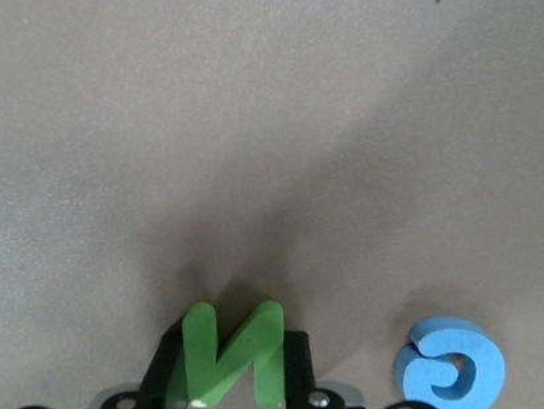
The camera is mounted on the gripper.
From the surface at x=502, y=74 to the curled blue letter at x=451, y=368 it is 0.089 meters.
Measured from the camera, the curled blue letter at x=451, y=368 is 0.158 meters away.
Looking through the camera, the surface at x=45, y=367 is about 0.161 meters away.
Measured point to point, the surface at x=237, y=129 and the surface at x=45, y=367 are 0.096 meters apart.
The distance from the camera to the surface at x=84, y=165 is 0.146 meters.
